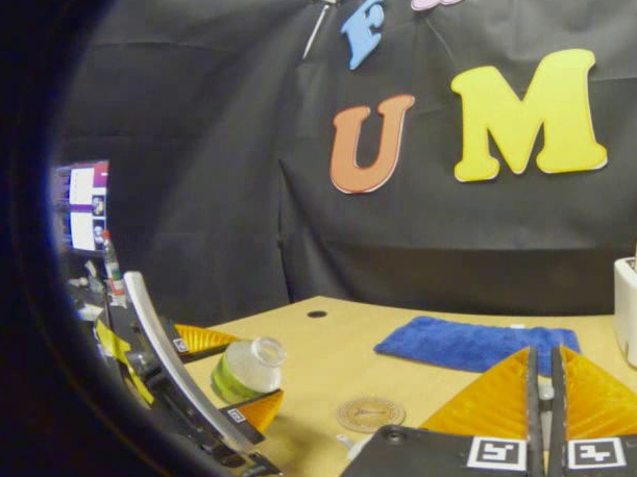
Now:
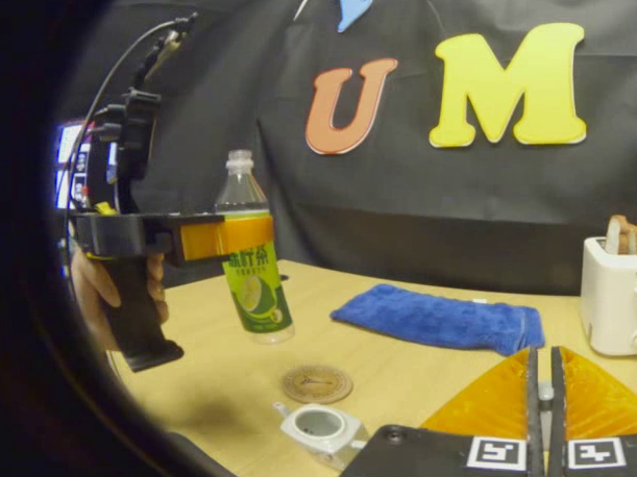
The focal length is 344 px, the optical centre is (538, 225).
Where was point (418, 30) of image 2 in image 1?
[431, 64]
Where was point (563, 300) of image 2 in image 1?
[598, 320]
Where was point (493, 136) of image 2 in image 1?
[517, 168]
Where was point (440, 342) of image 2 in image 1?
[483, 368]
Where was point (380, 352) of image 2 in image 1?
[428, 382]
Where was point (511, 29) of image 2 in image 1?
[523, 59]
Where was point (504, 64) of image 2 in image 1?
[520, 95]
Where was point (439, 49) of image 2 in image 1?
[454, 83]
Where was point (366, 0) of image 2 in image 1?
[374, 35]
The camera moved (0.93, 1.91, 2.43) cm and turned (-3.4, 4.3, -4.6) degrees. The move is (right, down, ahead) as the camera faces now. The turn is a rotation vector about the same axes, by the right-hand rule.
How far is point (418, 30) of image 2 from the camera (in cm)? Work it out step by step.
Same point in image 1: (431, 64)
Lens distortion: too large to triangulate
Depth: about 74.3 cm
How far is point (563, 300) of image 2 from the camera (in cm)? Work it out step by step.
Same point in image 1: (598, 320)
Lens distortion: too large to triangulate
Depth: about 72.5 cm
